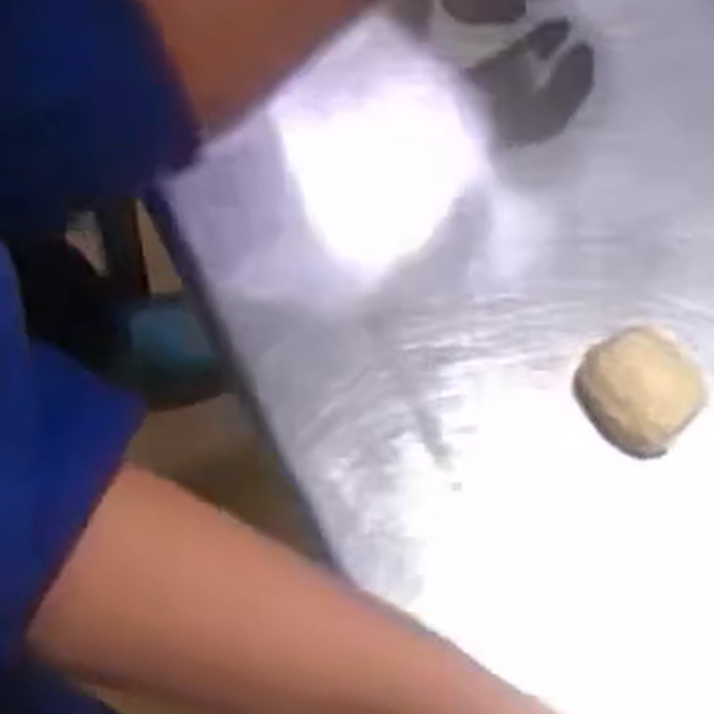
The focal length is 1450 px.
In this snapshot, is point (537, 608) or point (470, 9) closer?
point (537, 608)

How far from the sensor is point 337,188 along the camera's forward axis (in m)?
0.74

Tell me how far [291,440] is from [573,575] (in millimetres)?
146

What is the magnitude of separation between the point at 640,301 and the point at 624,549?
124 millimetres

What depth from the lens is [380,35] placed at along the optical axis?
774 mm

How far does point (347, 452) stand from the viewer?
26.59 inches

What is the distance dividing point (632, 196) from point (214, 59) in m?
0.25

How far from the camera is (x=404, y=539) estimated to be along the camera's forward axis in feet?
2.20

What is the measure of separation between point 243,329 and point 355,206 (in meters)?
0.09

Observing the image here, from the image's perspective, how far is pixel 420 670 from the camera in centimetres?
45.8

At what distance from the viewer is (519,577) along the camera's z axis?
2.195 feet

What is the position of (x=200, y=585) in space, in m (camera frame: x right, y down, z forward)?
(-0.050, 0.073, 0.460)

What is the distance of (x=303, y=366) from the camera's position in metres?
0.69

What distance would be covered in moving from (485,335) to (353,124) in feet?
0.44

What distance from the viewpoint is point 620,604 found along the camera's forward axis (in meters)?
0.67

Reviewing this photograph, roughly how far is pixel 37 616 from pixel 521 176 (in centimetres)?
37.6

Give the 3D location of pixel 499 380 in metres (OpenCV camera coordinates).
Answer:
(0.068, 0.011, 0.695)

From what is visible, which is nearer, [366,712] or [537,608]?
[366,712]

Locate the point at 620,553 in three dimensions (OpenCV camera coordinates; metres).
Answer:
(0.123, 0.092, 0.674)

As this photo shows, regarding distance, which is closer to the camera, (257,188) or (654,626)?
(654,626)

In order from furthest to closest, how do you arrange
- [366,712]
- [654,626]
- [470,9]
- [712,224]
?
[470,9]
[712,224]
[654,626]
[366,712]

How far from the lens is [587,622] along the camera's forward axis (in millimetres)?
667

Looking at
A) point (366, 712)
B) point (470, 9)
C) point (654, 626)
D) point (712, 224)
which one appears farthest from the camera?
point (470, 9)
